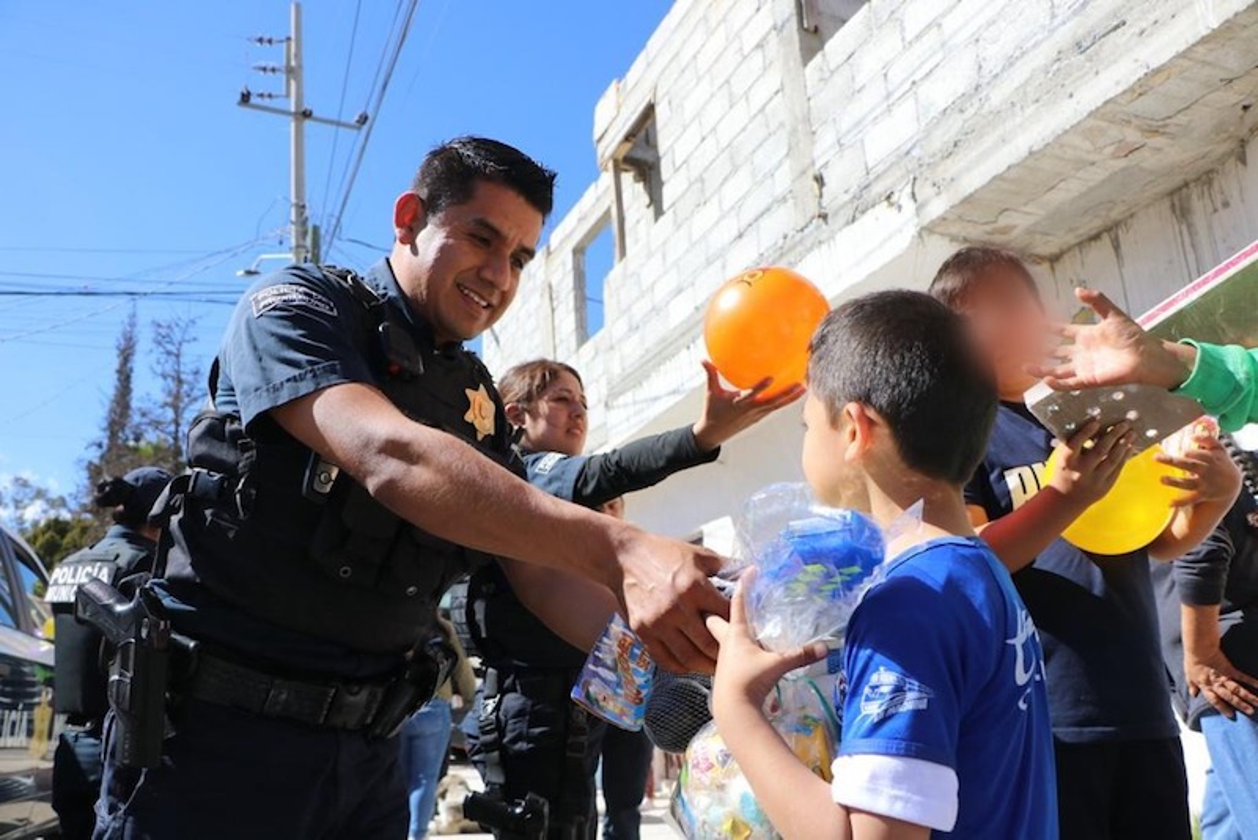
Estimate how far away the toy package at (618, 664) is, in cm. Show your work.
Endpoints: (633, 631), (592, 715)
Real size ≈ 14.3 cm
Size in the image = √((633 - 592)² + (715 - 631)²) = 93 px
Focal length ≈ 960 px
Depth = focal length × real size / size in the image = 960 × 14.3 / 93 = 147.6 cm
